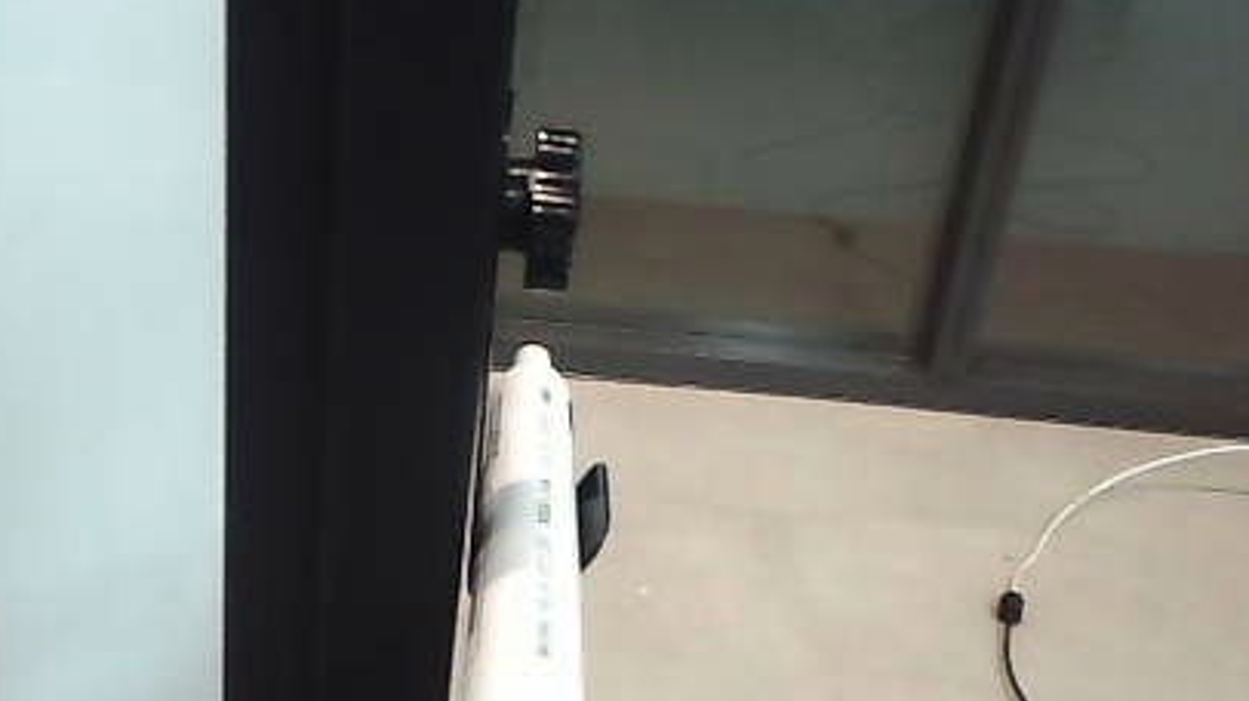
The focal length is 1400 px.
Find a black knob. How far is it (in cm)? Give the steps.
Position in the image: (542, 186)
Edges: (502, 209), (579, 209)
Size in pixels = 579 - 502 = 77 px
Real size ≈ 1.0 cm
Depth = focal length * real size / size in pixels = 1400 * 1.0 / 77 = 18.2 cm
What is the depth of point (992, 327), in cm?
198.1
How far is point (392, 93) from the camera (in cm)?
16.5
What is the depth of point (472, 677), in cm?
16.9
